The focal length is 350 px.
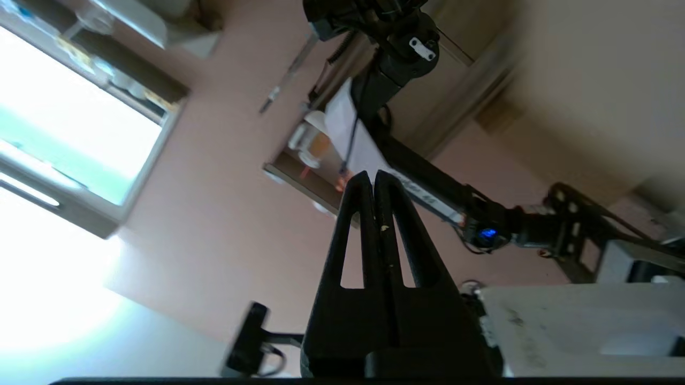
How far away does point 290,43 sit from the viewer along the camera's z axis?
1.447m

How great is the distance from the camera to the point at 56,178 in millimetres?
1779

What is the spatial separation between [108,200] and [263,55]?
1.184 m

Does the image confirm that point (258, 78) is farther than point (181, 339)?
No

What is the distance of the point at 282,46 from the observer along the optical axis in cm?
145.3

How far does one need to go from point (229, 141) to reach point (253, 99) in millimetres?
247

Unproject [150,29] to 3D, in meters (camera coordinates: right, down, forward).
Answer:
(-0.544, -0.463, 0.970)

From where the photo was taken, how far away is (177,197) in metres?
1.835

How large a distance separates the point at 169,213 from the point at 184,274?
0.428 metres

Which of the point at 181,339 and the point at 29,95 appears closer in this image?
the point at 29,95

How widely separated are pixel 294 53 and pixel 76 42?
83.2cm

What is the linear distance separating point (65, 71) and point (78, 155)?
42.4cm

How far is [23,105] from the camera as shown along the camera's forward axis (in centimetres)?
159.7

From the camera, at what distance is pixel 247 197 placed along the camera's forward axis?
5.959ft

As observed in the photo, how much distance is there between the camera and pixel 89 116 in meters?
1.625

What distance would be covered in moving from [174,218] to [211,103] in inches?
28.11

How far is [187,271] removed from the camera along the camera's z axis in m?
2.067

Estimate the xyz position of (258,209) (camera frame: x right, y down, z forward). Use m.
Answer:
(-0.451, 0.089, 1.848)

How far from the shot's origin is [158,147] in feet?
5.494

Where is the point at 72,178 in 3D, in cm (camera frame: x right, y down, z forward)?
(-140.6, -7.5, 178.6)
